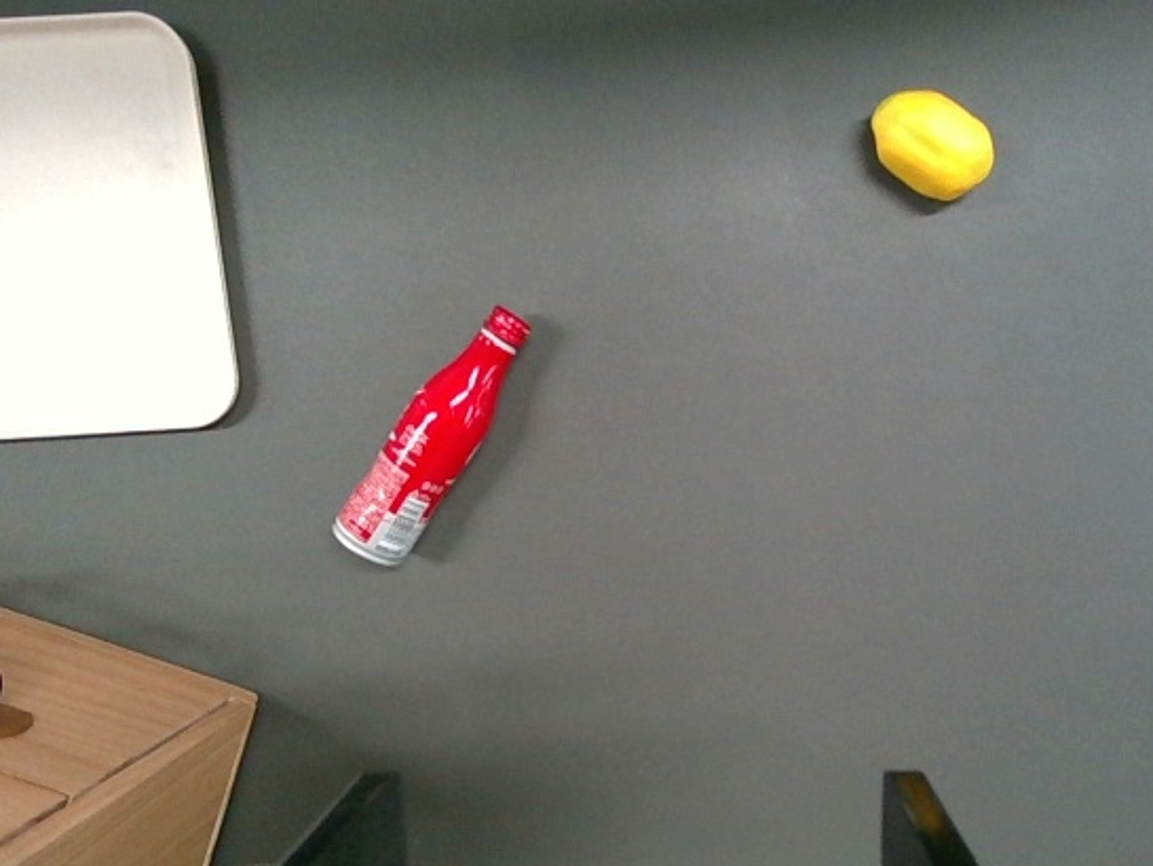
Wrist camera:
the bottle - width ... 5.1 centimeters.
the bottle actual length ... 18.7 centimeters.
